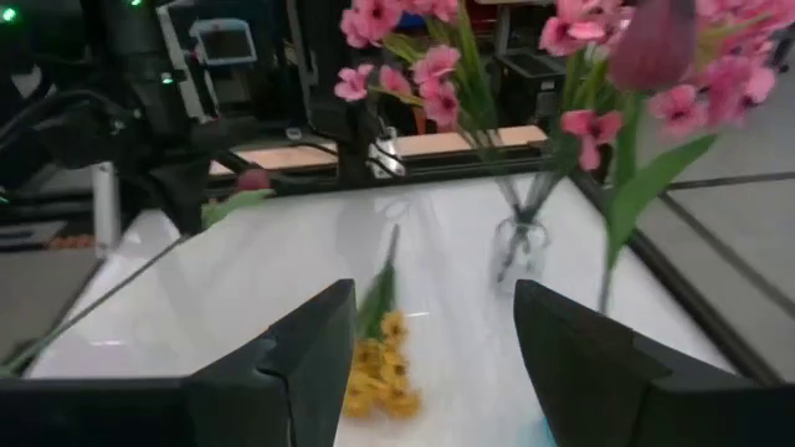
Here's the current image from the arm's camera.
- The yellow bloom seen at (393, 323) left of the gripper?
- yes
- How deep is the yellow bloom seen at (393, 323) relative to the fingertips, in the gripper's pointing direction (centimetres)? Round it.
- Looks like 24 centimetres.
